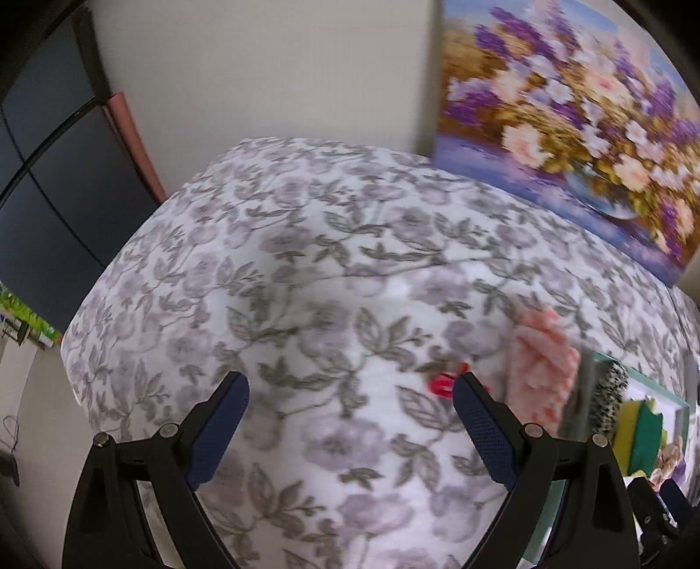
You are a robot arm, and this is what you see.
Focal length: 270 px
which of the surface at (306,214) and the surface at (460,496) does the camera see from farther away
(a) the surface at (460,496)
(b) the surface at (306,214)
b
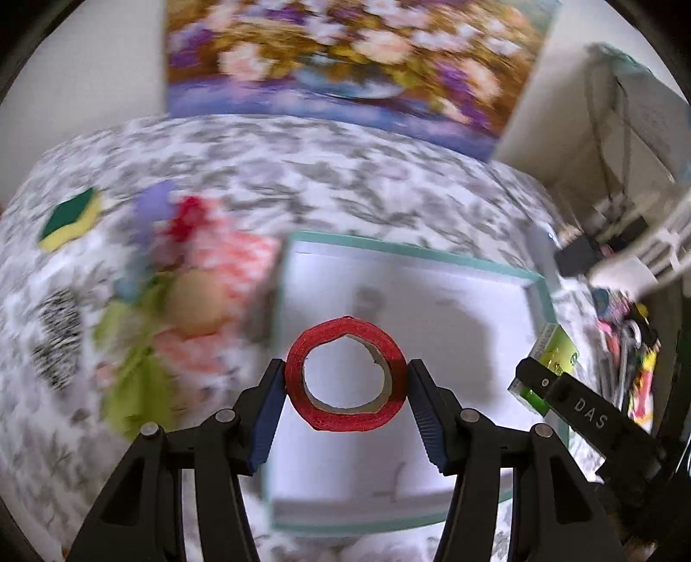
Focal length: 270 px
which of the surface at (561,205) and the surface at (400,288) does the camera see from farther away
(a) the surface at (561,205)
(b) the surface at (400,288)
a
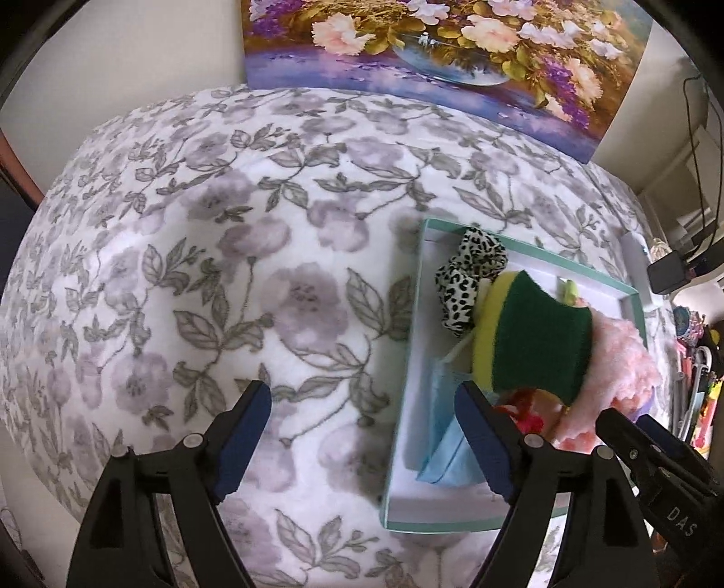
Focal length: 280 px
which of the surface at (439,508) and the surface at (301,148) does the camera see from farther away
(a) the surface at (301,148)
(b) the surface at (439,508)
a
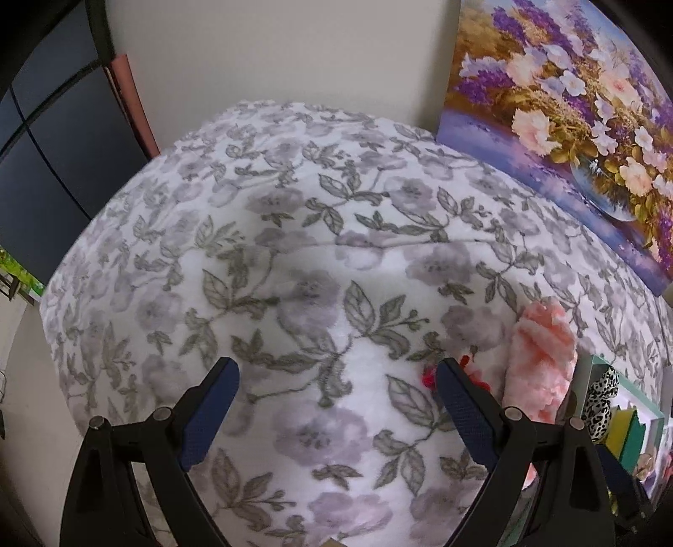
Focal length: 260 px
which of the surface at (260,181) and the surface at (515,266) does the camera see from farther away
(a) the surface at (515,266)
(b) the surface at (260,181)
b
